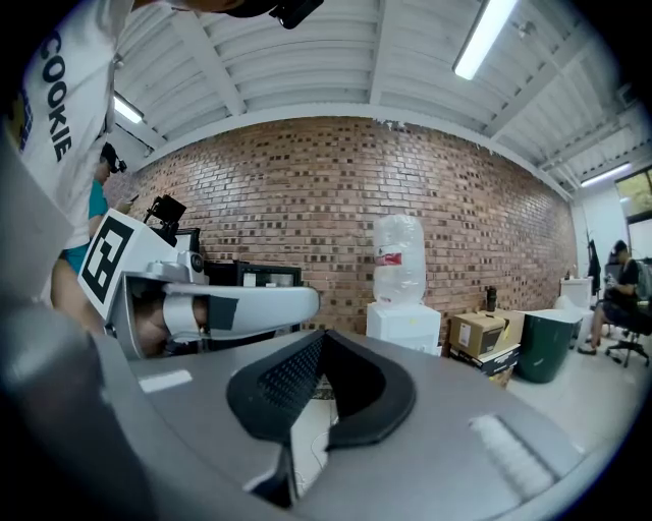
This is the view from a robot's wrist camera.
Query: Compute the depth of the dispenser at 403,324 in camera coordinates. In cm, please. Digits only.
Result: 58.5
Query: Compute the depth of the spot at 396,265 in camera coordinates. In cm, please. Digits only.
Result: 65.7
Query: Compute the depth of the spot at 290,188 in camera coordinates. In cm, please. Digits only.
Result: 110.0
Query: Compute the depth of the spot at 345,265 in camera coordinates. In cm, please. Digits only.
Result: 103.4
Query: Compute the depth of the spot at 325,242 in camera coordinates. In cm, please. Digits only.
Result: 105.3
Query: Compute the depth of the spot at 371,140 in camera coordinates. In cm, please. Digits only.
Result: 111.6
